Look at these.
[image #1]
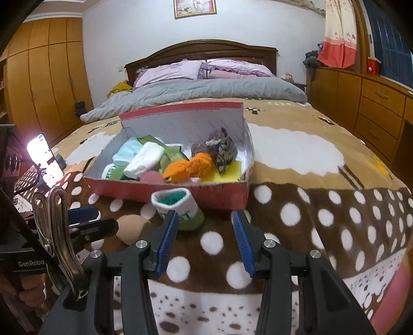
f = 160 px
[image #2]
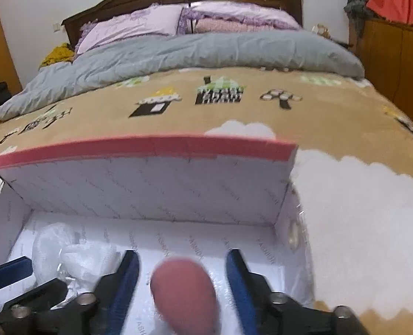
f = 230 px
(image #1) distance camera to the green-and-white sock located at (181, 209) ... 16.0 centimeters
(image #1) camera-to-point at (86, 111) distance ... 190.2 centimeters
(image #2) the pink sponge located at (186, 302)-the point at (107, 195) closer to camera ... The pink sponge located at (186, 302)
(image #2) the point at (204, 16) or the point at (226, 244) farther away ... The point at (204, 16)
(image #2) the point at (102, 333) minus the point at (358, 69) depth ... -56.6 centimeters
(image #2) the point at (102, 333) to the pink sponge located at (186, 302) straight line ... 6.2 centimeters
